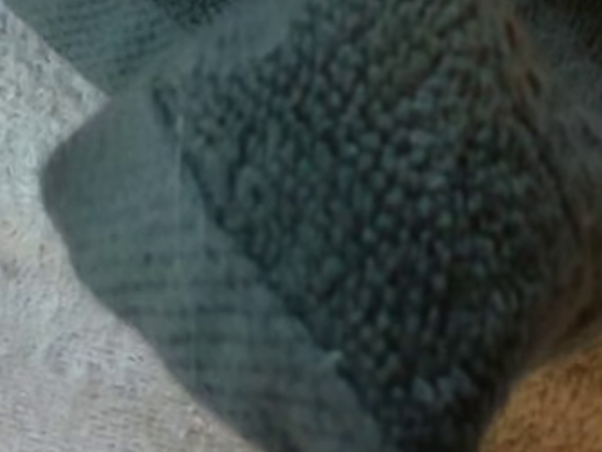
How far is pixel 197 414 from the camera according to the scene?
0.731 feet

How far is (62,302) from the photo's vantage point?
22.4 centimetres

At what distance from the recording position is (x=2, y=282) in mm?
226

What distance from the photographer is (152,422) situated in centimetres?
22.4

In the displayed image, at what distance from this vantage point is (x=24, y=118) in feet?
0.726

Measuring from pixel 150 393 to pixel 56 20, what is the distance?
0.253 feet

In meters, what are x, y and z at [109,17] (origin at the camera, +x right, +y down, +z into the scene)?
(-0.037, -0.041, 0.214)

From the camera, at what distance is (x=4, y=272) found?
225mm

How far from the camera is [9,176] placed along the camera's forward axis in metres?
0.223

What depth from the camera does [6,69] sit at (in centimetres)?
22.1

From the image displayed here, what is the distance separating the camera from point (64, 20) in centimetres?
21.9

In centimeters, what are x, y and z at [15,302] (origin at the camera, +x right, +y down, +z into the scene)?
(-5.8, 1.6, 22.6)

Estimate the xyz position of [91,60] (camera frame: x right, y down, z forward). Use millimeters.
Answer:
(-42, -33, 219)
